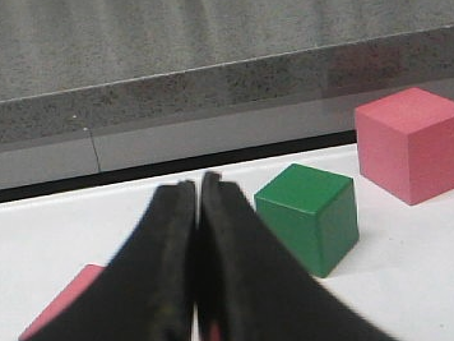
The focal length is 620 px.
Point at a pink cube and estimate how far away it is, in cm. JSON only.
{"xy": [415, 133], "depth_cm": 44.7}
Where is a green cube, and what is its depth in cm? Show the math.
Location: (306, 206)
Edge pixels: (281, 173), (351, 247)
Size in the image = √((351 − 281)² + (247 − 173)²) = 102 px
Real size ≈ 6.8 cm
Depth = focal length × real size / size in the image = 620 × 6.8 / 102 = 41.3 cm
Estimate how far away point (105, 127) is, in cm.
55.4
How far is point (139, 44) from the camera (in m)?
0.640
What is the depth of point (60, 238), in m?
0.506
